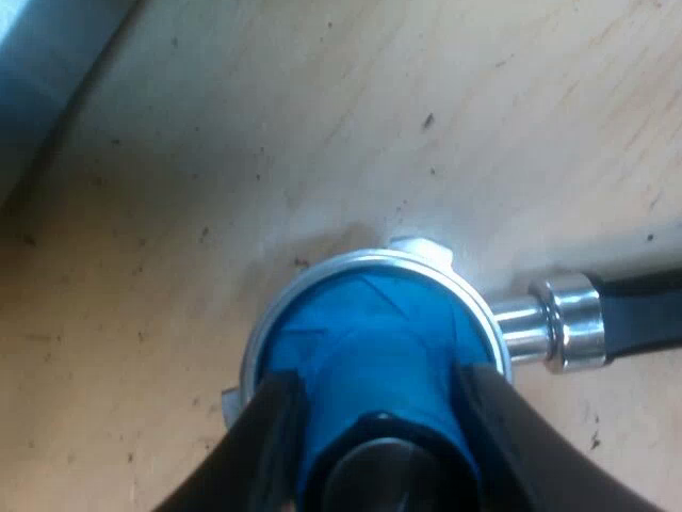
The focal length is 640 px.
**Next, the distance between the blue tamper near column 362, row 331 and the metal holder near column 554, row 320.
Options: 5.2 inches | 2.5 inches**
2.5 inches

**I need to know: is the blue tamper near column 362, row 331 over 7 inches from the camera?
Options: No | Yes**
No

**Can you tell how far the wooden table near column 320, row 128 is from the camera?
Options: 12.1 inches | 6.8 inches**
6.8 inches

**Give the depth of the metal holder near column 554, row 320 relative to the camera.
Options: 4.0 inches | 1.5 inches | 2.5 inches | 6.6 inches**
6.6 inches

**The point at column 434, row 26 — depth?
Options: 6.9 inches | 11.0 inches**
6.9 inches

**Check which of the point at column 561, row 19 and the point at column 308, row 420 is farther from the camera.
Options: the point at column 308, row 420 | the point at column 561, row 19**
the point at column 561, row 19

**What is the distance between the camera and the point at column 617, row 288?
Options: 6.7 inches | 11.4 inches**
6.7 inches

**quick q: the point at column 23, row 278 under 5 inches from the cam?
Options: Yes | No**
No

